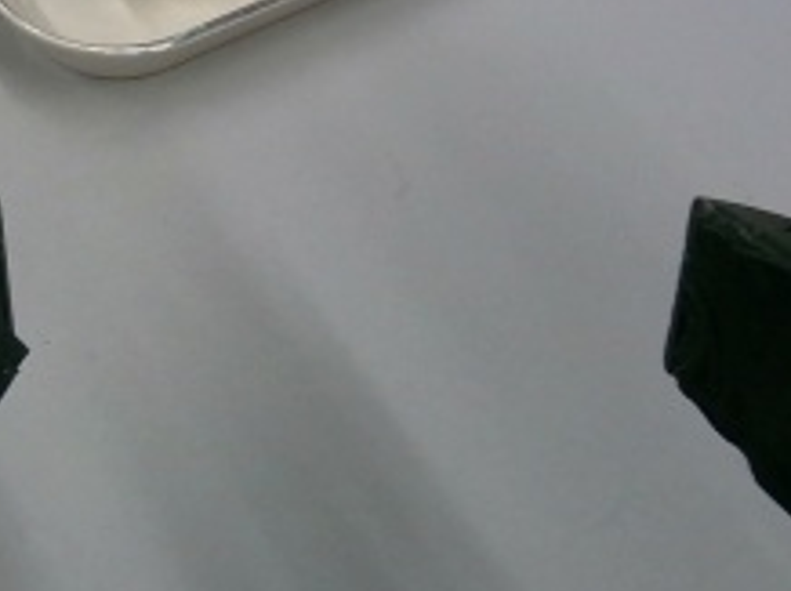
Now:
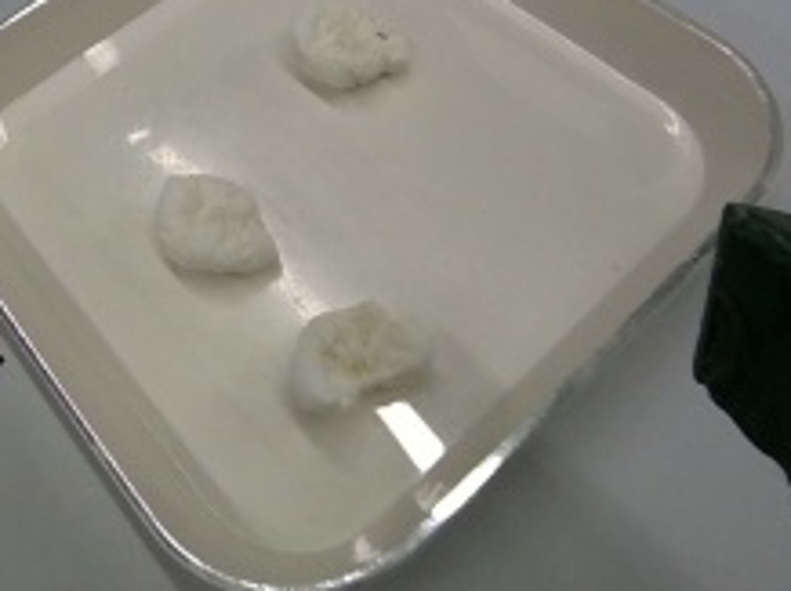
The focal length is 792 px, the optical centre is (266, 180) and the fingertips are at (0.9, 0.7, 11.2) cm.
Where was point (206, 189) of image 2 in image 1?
out of view
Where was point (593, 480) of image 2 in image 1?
[326, 72]
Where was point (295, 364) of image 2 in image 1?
out of view
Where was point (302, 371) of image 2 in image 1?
out of view
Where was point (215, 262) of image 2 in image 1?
out of view
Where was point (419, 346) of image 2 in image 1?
out of view
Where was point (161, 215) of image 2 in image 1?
out of view
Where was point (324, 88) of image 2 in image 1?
out of view
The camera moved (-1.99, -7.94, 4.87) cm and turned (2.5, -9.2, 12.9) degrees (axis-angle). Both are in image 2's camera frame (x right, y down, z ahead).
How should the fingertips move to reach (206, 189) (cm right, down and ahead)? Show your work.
Match in image 1: out of view, so can't triangulate
Estimated depth ≈ 17.2 cm
Right of the camera = (x − centre x) × depth / focal length = (206 − 266) × 17.2 / 792 = -1.3 cm
Down from the camera = (y − centre y) × depth / focal length = (189 − 180) × 17.2 / 792 = 0.2 cm
Offset = (right, down, depth) − fingertips = (-1.3, 0.2, 17.2) − (0.9, 0.7, 11.2) = (-2.2, -0.5, 6.0) cm
Is that point where the fingertips would close? no
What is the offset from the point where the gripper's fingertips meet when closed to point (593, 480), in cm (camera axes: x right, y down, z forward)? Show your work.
Match in image 1: (326, 72)
Lens distortion: small
With the camera's turn undone = (326, 72) rotated by (-2.5, 9.2, -12.9) degrees = (432, 79)
Parallax in y = 79 − 480 = -401 px
Pixels from centre = 79 − 180 = -101 px
Depth = (focal length × move down − pixels from centre × move ahead) / parallax = (792 × (-7.94) − (-101) × 4.87) / (-401) = (-6288.48 − (-491.87)) / (-401) = -5796.61 / (-401) = 14.5 cm
Right of the camera = (x − centre x) × depth / focal length = (593 − 266) × 14.5 / 792 = 6.0 cm
Down from the camera = (y − centre y) × depth / focal length = (480 − 180) × 14.5 / 792 = 5.5 cm
Offset = (right, down, depth) − fingertips = (6.0, 5.5, 14.5) − (0.9, 0.7, 11.2) = (5.1, 4.8, 3.3) cm
Is that point where the fingertips would close? no
